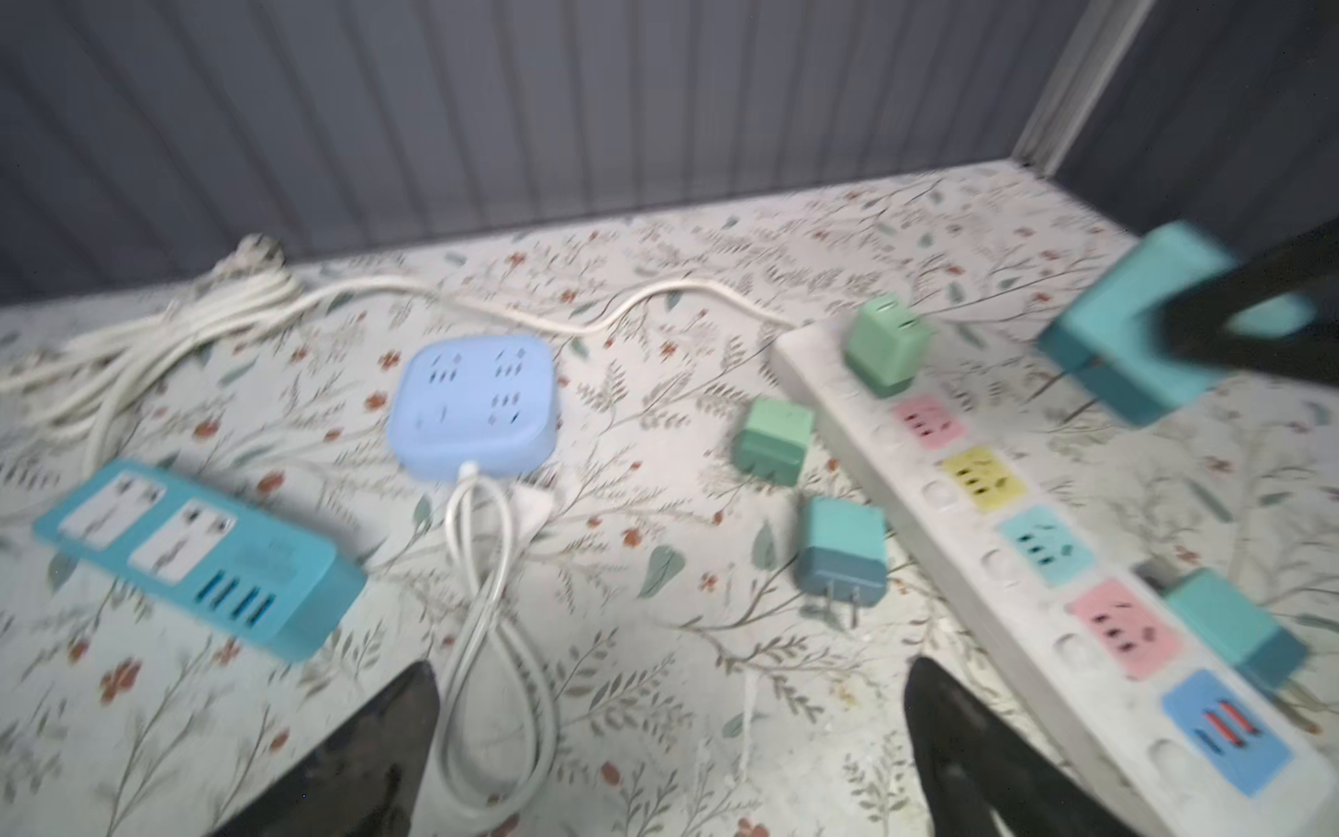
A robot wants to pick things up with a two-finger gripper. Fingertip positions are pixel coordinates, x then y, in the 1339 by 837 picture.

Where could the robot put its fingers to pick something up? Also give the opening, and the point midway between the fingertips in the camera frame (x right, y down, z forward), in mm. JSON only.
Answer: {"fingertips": [[776, 551], [894, 578]], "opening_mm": 63, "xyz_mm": [90, 75, 257]}

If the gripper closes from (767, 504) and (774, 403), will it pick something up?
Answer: Yes

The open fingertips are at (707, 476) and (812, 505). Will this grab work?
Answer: No

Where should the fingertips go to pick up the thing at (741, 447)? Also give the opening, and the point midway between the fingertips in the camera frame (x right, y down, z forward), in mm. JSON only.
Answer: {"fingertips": [[725, 435], [818, 463]], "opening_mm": 61, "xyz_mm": [65, 19, 304]}

